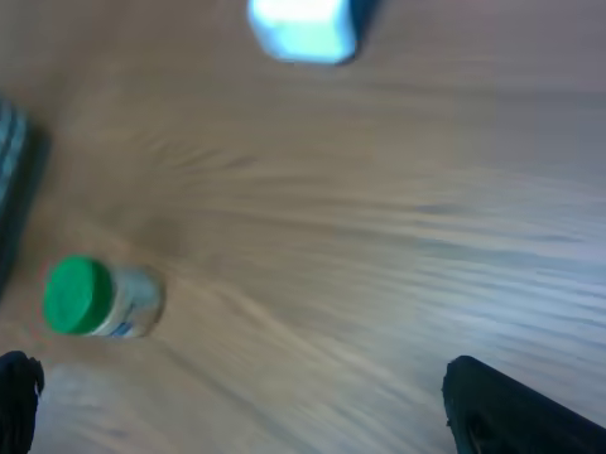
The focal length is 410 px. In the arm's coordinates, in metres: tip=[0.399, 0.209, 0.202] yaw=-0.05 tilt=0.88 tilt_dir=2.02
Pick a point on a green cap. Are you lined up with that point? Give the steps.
Green cap: pixel (78, 296)
Spot straight below the gripper: (411, 366)
Offset right in the image ≈ -0.240 m
Offset up in the image ≈ 0.051 m
Image right, in the arm's axes = (cos(yaw), sin(yaw)) = (cos(-0.05), sin(-0.05)) = (0.999, -0.050)
Image up, in the arm's axes = (-sin(yaw), cos(yaw)) = (0.050, 0.999)
Move = offset right * image right + offset up * image up = -0.240 * (0.999, -0.050) + 0.051 * (0.050, 0.999) = (-0.237, 0.063) m
Target = tip + move = (0.399, 0.209) + (-0.237, 0.063) = (0.162, 0.272) m
Distance to move = sqrt((-0.237)^2 + 0.063^2) = 0.245 m
Lined up (within 0.02 m)? 0.245 >= 0.02, so no
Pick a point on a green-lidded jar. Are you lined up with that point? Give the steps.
Green-lidded jar: pixel (104, 302)
Spot straight below the gripper: (411, 366)
Offset right in the image ≈ -0.226 m
Offset up in the image ≈ 0.048 m
Image right, in the arm's axes = (cos(yaw), sin(yaw)) = (cos(-0.05), sin(-0.05)) = (0.999, -0.050)
Image up, in the arm's axes = (-sin(yaw), cos(yaw)) = (0.050, 0.999)
Move = offset right * image right + offset up * image up = -0.226 * (0.999, -0.050) + 0.048 * (0.050, 0.999) = (-0.223, 0.059) m
Target = tip + move = (0.399, 0.209) + (-0.223, 0.059) = (0.176, 0.268) m
Distance to move = sqrt((-0.223)^2 + 0.059^2) = 0.231 m
Lined up (within 0.02 m)? 0.231 >= 0.02, so no
